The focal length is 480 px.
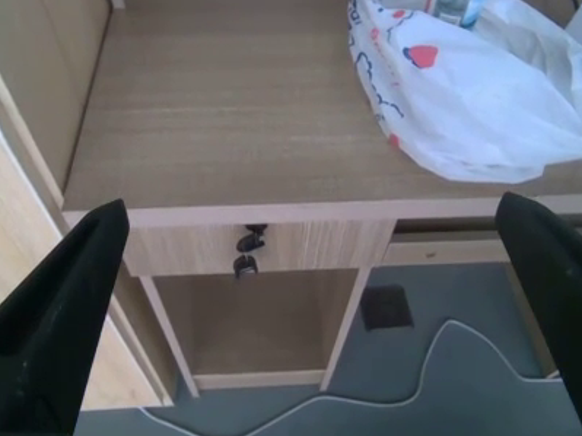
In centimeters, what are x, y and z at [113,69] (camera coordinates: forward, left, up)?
(54.4, 20.5, 17.0)

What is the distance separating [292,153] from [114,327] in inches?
13.76

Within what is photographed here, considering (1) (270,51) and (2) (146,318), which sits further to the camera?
(2) (146,318)

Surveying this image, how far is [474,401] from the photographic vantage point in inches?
41.37

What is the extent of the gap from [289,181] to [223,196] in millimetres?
64

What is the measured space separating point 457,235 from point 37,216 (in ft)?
1.433

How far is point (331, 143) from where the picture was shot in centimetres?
49.1

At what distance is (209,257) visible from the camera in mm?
520

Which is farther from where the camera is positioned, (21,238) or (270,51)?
(270,51)

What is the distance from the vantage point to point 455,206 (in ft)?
1.515

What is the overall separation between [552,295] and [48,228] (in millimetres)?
442

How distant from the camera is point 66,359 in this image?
0.291 ft

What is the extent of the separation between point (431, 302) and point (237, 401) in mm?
523

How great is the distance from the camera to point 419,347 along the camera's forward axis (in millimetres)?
1118

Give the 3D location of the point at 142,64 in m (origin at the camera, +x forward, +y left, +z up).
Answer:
(0.552, 0.173, 0.176)

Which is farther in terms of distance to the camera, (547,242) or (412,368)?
(412,368)

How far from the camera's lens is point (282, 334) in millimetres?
973

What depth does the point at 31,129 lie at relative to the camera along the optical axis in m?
0.378

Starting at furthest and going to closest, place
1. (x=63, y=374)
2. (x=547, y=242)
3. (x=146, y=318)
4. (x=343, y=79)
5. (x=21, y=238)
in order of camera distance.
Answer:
(x=146, y=318) → (x=343, y=79) → (x=21, y=238) → (x=547, y=242) → (x=63, y=374)

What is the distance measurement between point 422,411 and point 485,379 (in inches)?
6.58

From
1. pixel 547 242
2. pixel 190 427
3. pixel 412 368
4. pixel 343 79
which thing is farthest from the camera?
pixel 412 368

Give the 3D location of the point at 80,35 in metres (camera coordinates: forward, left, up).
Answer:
(0.504, 0.224, 0.193)

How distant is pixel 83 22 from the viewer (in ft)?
1.696
